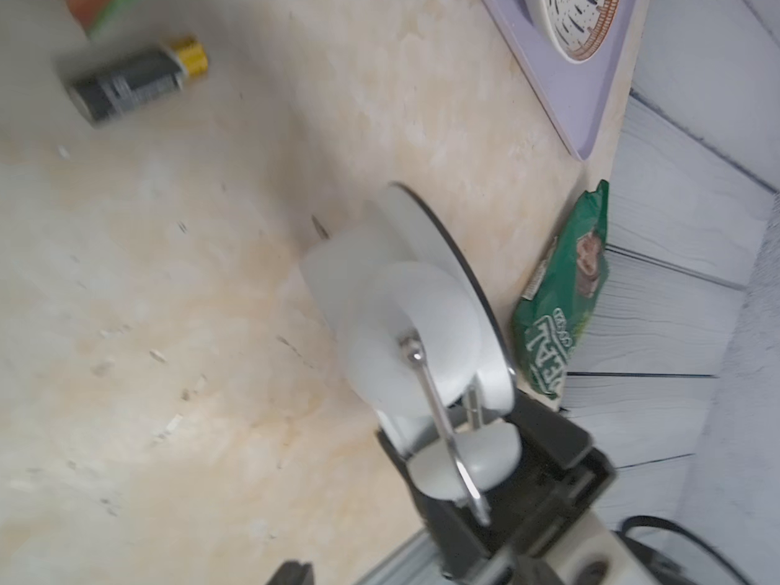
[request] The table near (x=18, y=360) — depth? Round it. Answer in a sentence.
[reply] Its depth is about 15 centimeters.
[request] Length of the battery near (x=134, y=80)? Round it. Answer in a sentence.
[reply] I'd put the battery near (x=134, y=80) at 5 centimeters.
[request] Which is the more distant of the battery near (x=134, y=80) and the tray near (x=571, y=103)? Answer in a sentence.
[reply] It would be the tray.
